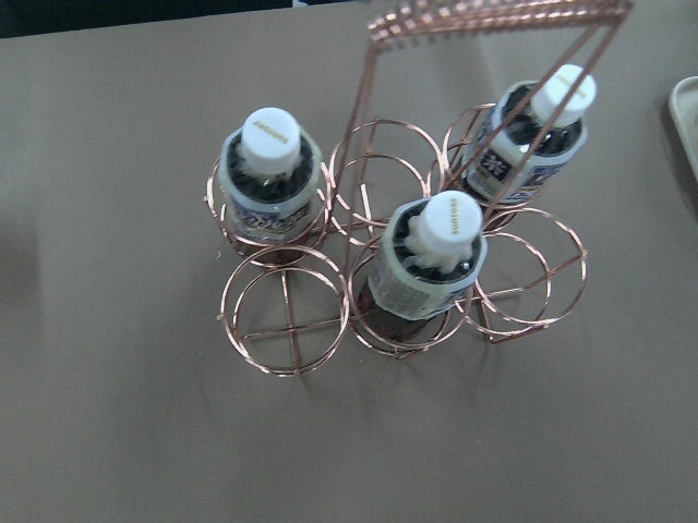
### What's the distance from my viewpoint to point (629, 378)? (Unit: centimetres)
45.7 centimetres

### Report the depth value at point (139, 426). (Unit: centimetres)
41.6 centimetres

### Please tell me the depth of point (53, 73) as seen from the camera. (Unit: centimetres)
49.0 centimetres

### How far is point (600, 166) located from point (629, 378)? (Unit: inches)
8.3 inches

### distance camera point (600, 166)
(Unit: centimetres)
51.1 centimetres

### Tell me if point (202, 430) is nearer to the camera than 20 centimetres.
no

